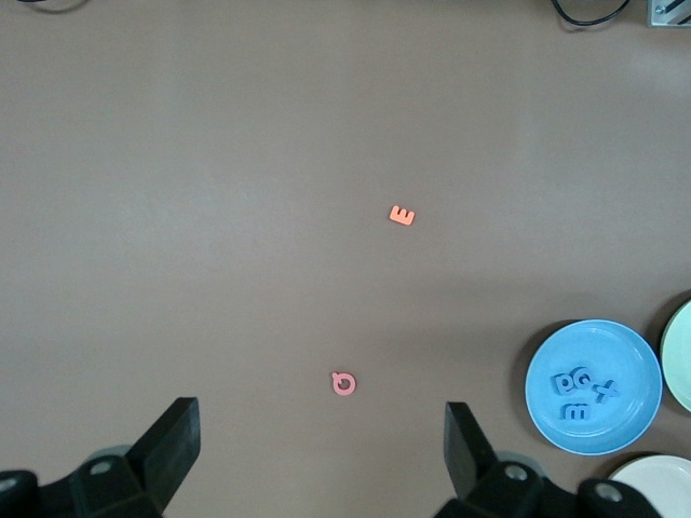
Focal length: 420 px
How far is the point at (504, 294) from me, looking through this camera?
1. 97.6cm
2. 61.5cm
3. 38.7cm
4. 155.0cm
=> 2
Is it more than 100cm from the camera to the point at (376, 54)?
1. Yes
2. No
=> 2
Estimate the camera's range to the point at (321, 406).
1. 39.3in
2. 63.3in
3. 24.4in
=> 3
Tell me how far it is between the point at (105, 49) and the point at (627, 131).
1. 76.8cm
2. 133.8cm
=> 1
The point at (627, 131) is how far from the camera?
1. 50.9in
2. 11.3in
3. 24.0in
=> 3
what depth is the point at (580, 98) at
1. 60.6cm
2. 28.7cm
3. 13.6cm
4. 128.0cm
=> 1
